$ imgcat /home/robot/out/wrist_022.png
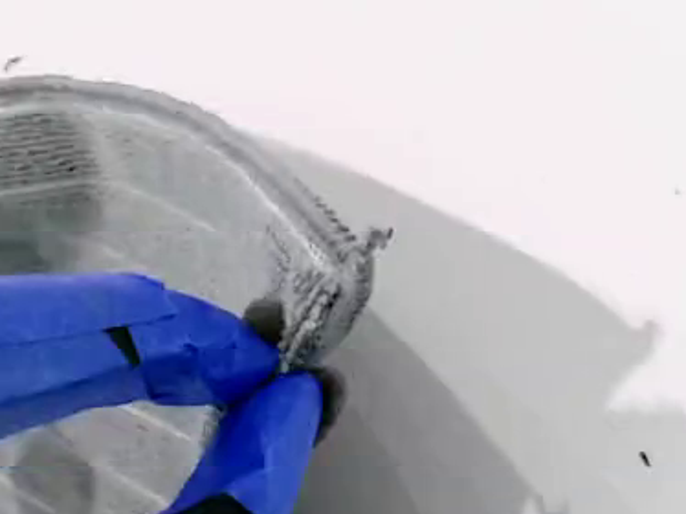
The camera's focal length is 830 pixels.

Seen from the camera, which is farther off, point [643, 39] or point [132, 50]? Point [132, 50]
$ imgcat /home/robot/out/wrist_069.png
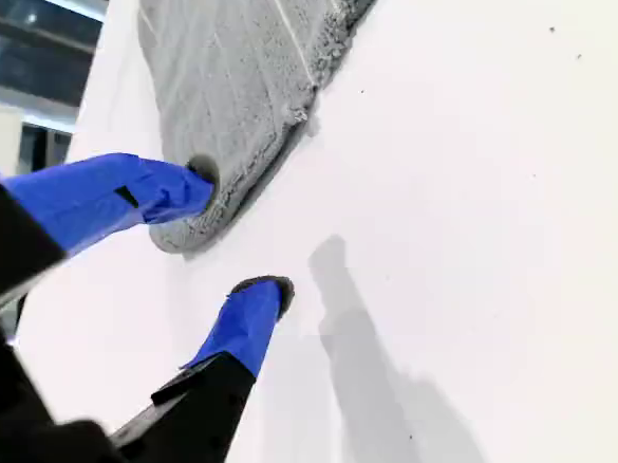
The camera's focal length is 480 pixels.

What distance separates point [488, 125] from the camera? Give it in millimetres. 116 mm
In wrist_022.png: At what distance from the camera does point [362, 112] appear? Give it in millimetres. 197 mm
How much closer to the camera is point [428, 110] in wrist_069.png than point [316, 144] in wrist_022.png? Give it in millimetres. 69 mm
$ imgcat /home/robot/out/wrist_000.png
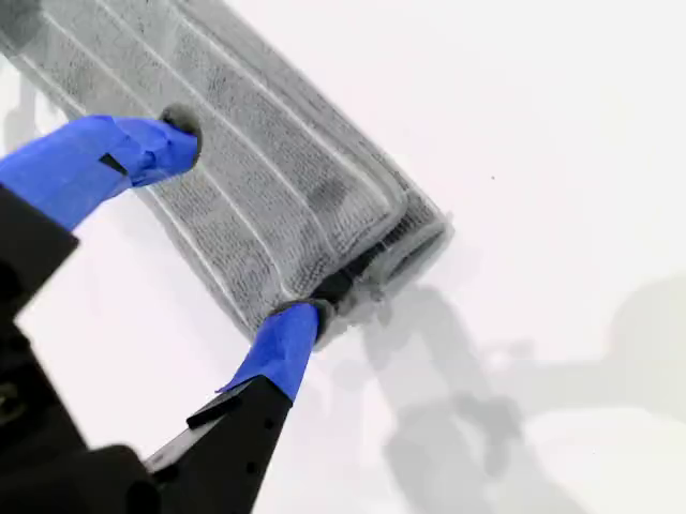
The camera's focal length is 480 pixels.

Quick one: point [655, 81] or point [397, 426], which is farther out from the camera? Point [397, 426]
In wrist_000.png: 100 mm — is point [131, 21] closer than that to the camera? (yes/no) No
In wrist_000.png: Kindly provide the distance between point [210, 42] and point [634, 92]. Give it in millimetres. 173 mm
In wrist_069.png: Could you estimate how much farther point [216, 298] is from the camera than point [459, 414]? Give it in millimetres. 97 mm
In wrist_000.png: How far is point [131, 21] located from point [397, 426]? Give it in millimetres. 236 mm
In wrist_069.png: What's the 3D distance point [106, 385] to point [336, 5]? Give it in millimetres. 252 mm
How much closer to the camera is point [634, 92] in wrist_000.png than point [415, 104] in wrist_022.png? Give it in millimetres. 38 mm
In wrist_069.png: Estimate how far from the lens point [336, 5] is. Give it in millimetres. 164 mm
